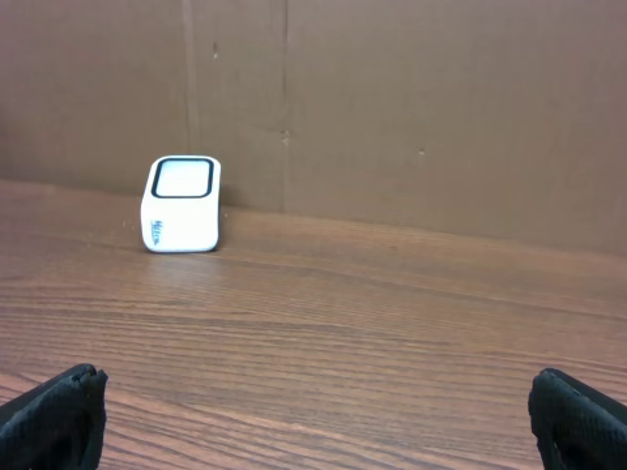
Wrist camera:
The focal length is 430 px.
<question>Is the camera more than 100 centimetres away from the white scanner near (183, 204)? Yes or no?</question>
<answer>No.</answer>
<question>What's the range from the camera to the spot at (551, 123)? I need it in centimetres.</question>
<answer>Approximately 52.4 centimetres.</answer>
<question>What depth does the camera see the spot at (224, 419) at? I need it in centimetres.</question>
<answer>Approximately 30.9 centimetres.</answer>
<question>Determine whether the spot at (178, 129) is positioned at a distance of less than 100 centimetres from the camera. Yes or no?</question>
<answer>Yes.</answer>
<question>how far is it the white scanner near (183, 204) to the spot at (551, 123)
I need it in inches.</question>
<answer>Approximately 18.5 inches.</answer>
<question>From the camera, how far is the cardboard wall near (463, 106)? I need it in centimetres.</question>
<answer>Approximately 54.0 centimetres.</answer>
